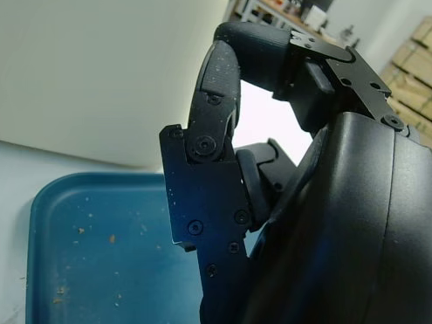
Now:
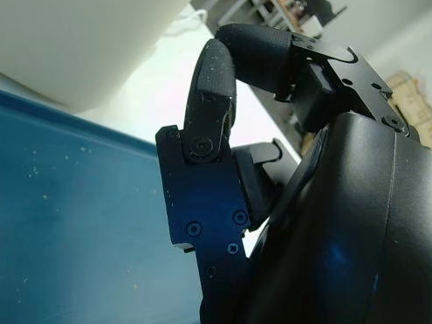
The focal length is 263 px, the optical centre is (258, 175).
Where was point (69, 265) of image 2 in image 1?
[193, 299]
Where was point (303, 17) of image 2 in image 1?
[303, 12]
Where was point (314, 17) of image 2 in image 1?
[314, 7]
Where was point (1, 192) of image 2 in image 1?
[121, 253]
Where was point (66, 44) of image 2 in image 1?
[130, 114]
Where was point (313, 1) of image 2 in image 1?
out of view
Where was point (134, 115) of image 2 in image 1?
hidden
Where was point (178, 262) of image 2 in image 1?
hidden
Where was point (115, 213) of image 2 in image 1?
hidden
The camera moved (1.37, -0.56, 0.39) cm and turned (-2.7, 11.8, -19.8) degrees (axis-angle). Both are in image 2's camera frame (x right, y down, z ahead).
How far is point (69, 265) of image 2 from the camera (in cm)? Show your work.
Match in image 1: (193, 299)
Lens distortion: small
Corrected for the turn = (193, 299) rotated by (2.7, -11.8, 19.8) degrees = (94, 254)
Shift in x = 94 − 69 = 25 px
Pixels from centre = 94 − 258 = -164 px
Depth = (focal length × move right − pixels from centre × move ahead) ÷ shift = (263 × 1.37 − (-164) × 0.39) ÷ 25 = (360.31 − (-63.96)) ÷ 25 = 424.27 ÷ 25 = 17.0 cm
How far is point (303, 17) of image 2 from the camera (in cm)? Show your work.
Match in image 1: (303, 12)
Lens distortion: small
Corrected for the turn = (303, 12) rotated by (2.7, -11.8, 19.8) degrees = (304, 17)
Shift in x = 304 − 303 = 1 px, too small to triangulate
Estimated depth ≈ 277.8 cm
